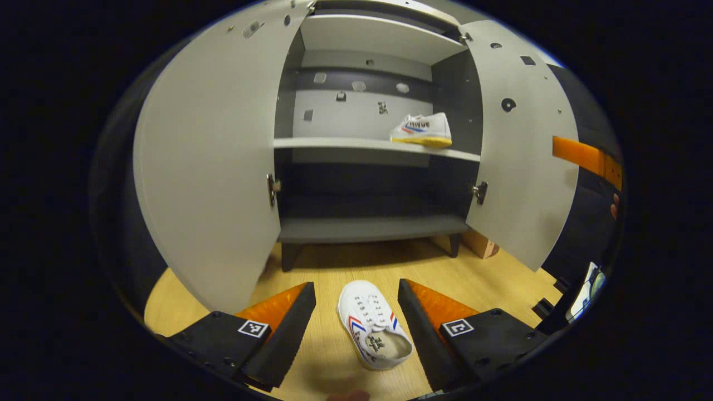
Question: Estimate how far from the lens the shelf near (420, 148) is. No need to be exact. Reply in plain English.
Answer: I'd estimate 12 inches.

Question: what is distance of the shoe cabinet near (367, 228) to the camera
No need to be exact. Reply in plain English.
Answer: The depth is 16 inches.

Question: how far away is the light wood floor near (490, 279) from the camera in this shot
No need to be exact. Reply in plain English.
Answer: The depth is 13 inches.

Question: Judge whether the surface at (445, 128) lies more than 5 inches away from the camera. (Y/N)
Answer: Y

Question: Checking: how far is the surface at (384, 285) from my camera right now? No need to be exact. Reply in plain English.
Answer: 13 inches or so.

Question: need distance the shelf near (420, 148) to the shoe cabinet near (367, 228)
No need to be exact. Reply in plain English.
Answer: Estimated: 9 inches.

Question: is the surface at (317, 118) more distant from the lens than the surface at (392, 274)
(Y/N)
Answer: Y

